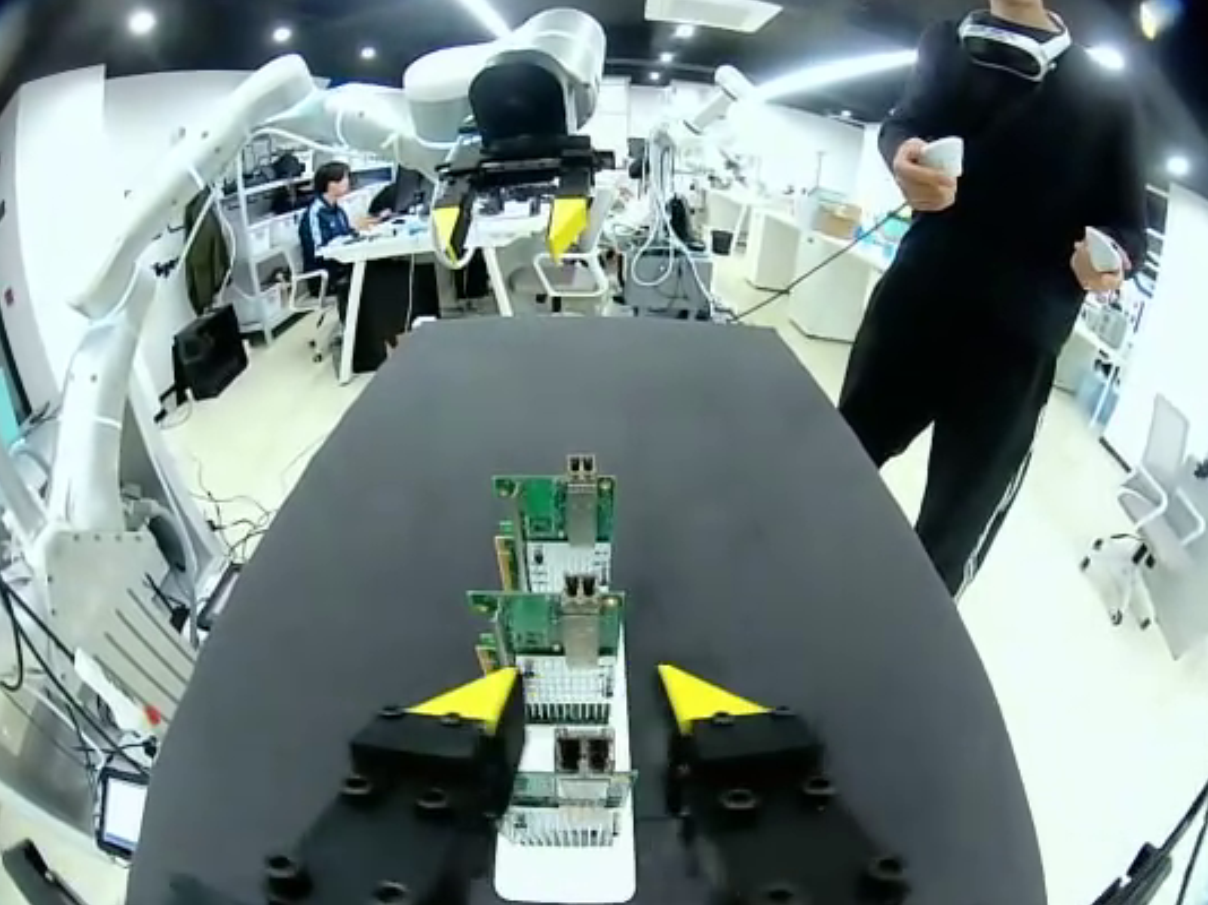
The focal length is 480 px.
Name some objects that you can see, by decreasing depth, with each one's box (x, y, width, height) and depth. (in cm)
white desk: [704, 190, 45, 57], 479.5 cm
white desk: [747, 208, 56, 84], 336.8 cm
white desk: [789, 231, 98, 113], 279.8 cm
cardboard box: [814, 204, 48, 36], 248.8 cm
white office chair: [509, 188, 106, 126], 242.0 cm
white office chair: [283, 269, 52, 93], 241.2 cm
white desk: [321, 204, 229, 181], 188.2 cm
green circuit board: [493, 457, 122, 86], 25.3 cm
green circuit board: [468, 588, 156, 82], 20.0 cm

